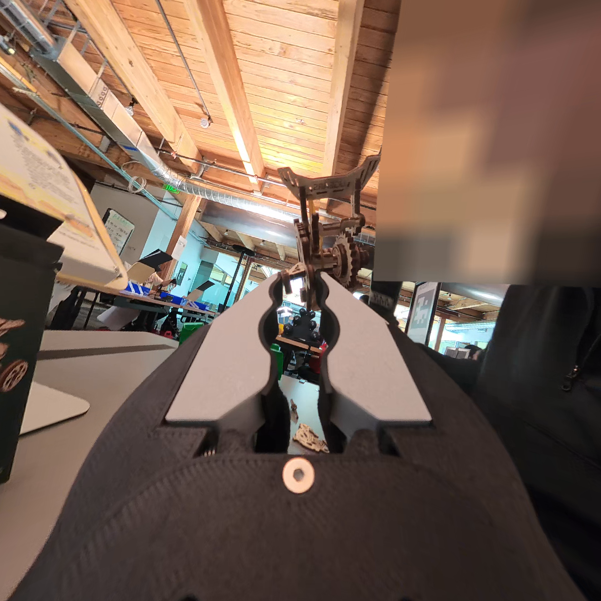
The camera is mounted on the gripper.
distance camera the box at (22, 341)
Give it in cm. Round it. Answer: Depth: 19 cm.
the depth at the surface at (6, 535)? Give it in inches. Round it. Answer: I'd estimate 6 in.
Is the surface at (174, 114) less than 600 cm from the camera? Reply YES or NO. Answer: YES
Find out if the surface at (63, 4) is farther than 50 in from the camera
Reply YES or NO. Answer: YES
